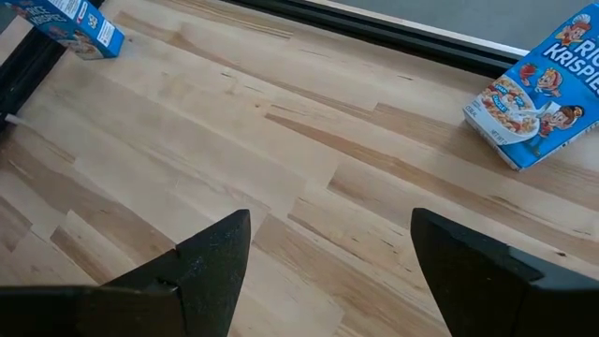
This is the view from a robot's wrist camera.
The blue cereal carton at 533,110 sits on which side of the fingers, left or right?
Right.
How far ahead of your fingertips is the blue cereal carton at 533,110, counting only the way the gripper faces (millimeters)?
156 mm.
